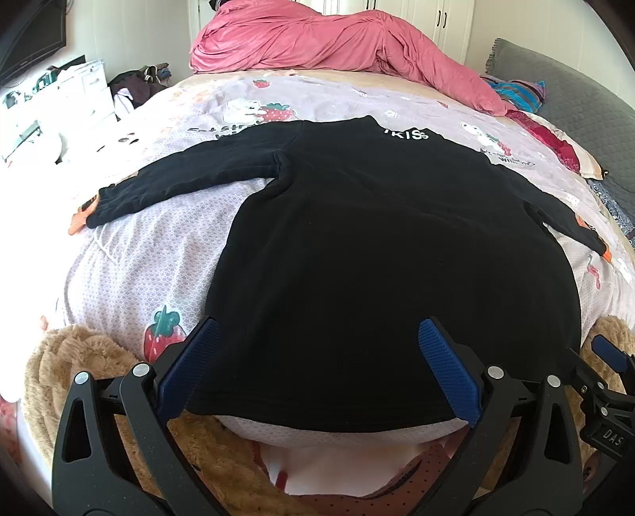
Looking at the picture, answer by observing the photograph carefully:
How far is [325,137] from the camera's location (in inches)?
13.17

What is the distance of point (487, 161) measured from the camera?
0.361 meters

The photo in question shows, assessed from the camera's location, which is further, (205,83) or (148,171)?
(205,83)

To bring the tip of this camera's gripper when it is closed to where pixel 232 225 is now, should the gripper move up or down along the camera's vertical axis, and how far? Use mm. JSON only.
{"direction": "up", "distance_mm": 58}

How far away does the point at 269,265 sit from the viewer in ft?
0.590

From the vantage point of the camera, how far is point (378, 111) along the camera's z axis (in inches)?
18.66

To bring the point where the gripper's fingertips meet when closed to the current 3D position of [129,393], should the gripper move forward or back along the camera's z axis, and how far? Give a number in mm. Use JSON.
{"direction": "back", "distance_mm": 80}

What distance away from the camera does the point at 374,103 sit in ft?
1.644

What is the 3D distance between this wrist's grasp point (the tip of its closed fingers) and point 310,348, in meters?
0.039

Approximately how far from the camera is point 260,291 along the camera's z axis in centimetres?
17.0

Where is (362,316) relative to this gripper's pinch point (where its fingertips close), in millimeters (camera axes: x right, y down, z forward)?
(33, 11, 38)

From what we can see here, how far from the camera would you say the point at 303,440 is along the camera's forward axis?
0.498 feet

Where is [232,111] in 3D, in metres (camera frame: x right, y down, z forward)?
(-0.175, -0.293, 0.426)

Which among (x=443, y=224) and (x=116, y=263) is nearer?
(x=116, y=263)

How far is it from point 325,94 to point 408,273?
0.529m

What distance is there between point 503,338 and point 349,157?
0.275 meters

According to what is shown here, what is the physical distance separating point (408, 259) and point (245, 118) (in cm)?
39.4

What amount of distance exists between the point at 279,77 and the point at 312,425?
845 millimetres

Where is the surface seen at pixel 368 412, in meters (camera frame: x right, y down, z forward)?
(0.035, 0.109, 0.140)

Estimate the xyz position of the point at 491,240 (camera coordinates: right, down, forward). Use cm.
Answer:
(19.6, -1.4, 22.5)

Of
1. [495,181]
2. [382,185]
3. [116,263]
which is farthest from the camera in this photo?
[495,181]

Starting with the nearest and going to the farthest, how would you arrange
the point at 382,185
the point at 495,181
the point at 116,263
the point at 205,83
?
1. the point at 116,263
2. the point at 382,185
3. the point at 495,181
4. the point at 205,83

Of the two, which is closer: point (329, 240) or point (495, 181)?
point (329, 240)

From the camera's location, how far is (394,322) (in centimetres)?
16.8

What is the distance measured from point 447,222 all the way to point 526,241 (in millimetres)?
131

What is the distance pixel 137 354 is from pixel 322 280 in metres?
0.170

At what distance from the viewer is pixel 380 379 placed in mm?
148
